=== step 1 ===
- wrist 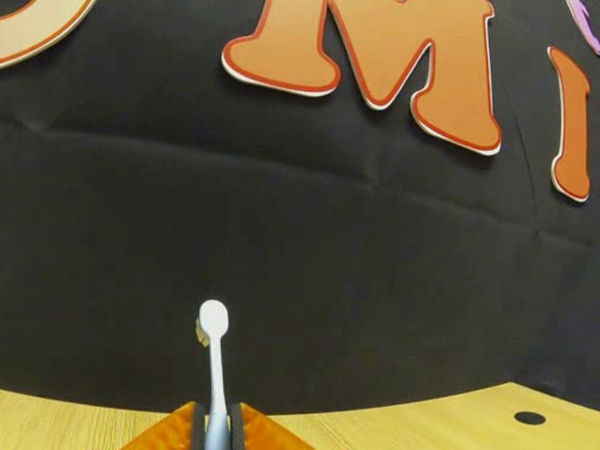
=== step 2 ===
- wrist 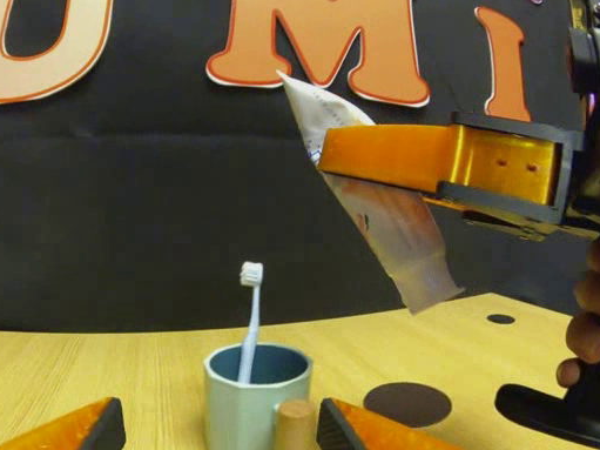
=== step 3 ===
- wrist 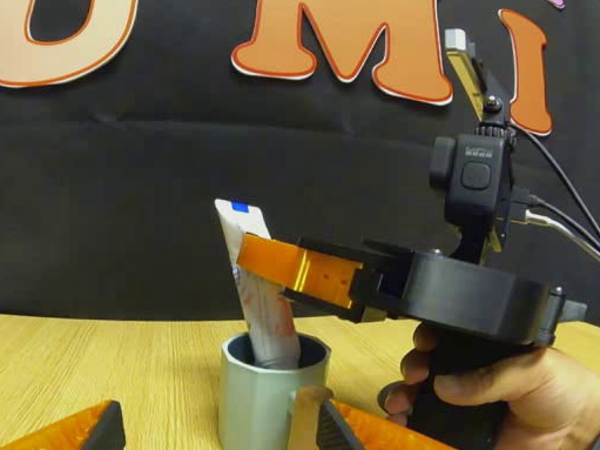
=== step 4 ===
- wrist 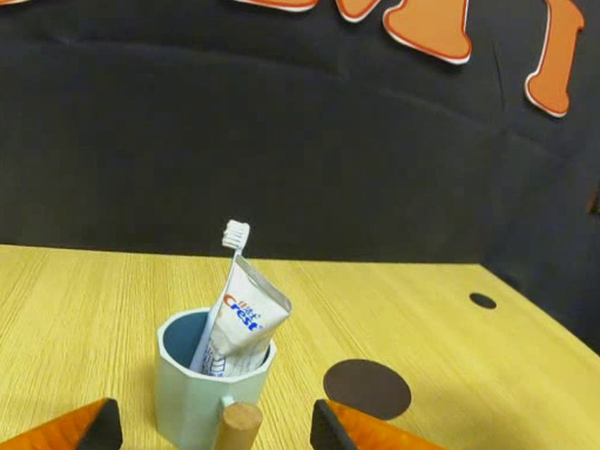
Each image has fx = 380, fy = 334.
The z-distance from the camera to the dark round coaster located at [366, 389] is 35.4 centimetres.
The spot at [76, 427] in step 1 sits 27.8 centimetres from the camera.
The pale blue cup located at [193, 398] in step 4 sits 19.9 centimetres from the camera.
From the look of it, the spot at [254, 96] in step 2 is 50.2 centimetres from the camera.
